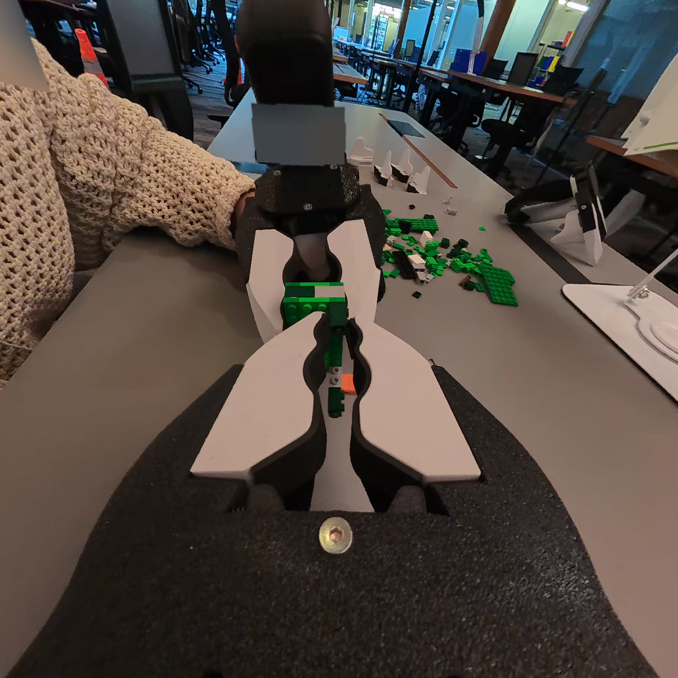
Which one is farther, camera-wise: the green plate near <499, 284> or the dark green brick near <338, 316>?
=> the green plate
How far is the green plate near <499, 284> away from the dark green brick near <338, 316>? (Unit: inches) Round it. Write numbers in words.
=> twelve inches
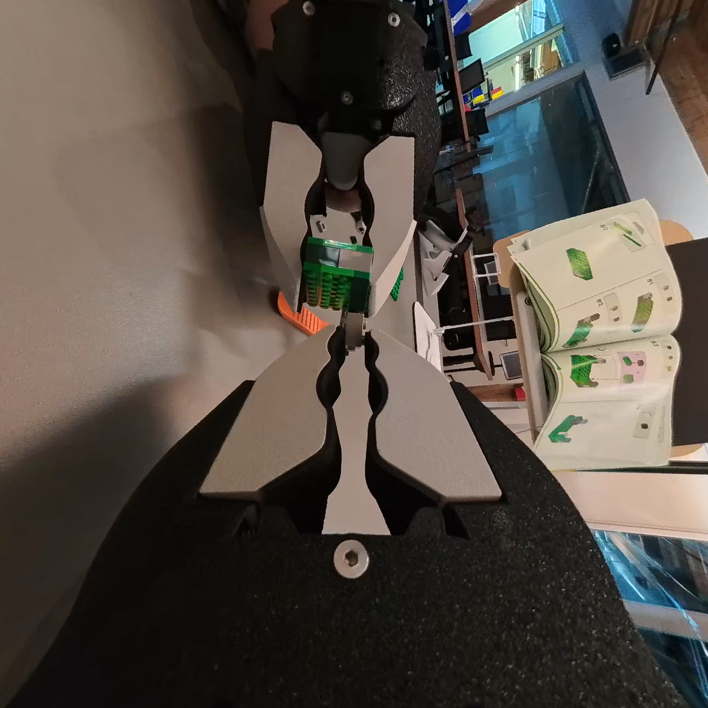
Which one is farther, camera-wise: the pale table near <115, 229> or the spot at <389, 691>?
=> the pale table near <115, 229>
How far is the open instruction booklet near <597, 337> away from the spot at <225, 687>? (Unit: inches) Round it. Write numbers in words.
=> twenty inches
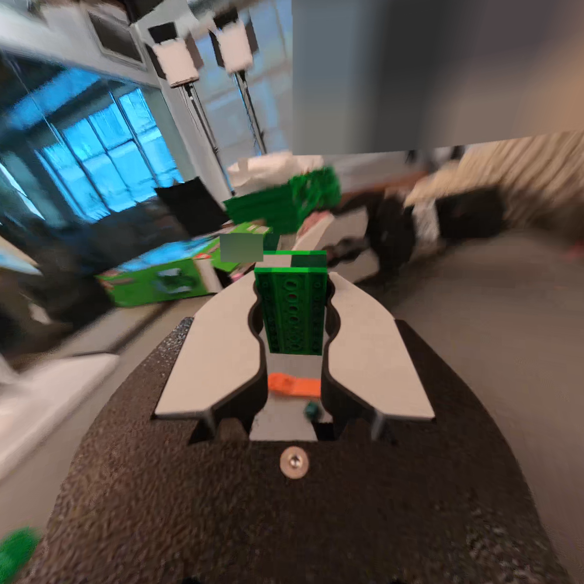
Which one is farther, camera-wise: the green Lego block assembly near <292, 316> or the spot at <76, 382>?
=> the spot at <76, 382>
How far is the green Lego box near <158, 279> away from the green Lego block assembly near <292, 316>? (Unit: inches) Round it. Write numbers in words.
=> seventeen inches
